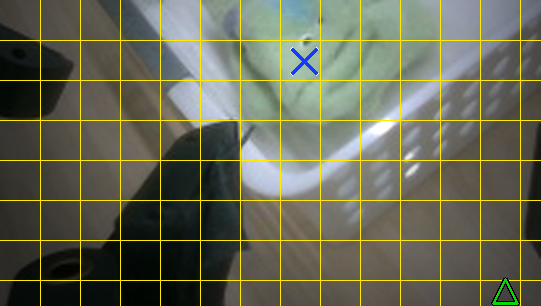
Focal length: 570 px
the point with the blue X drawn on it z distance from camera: 24.3cm.
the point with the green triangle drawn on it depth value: 21.9cm.
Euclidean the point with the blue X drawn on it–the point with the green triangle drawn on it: 12.5cm.
